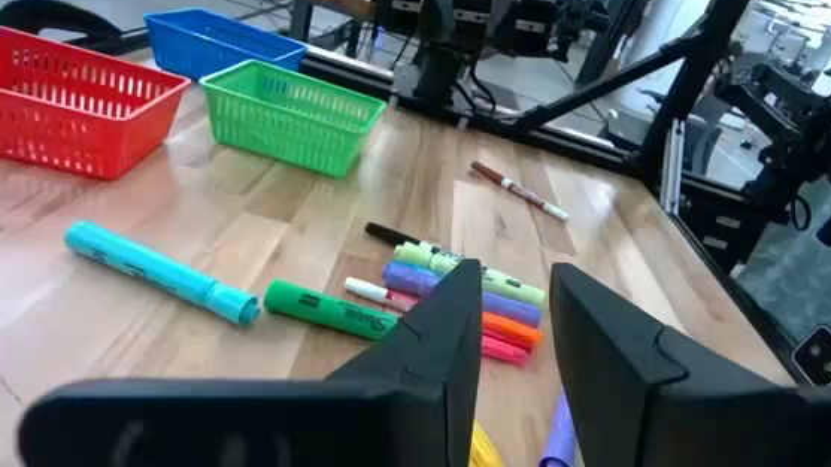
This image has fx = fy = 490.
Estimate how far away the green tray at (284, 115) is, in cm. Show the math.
Real size: about 14.7 cm
Edges: (205, 91), (365, 140)
Size in the image = sqrt((365 - 205)^2 + (140 - 91)^2) = 167 px
Depth = focal length * real size / size in the image = 490 * 14.7 / 167 = 43.1 cm
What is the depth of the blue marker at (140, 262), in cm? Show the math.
Real size: about 12.6 cm
Edges: (67, 230), (257, 314)
Size in the image = sqrt((257 - 67)^2 + (314 - 230)^2) = 208 px
Depth = focal length * real size / size in the image = 490 * 12.6 / 208 = 29.7 cm
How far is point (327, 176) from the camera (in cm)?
47.9
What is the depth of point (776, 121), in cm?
76.0
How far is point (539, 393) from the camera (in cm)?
32.5
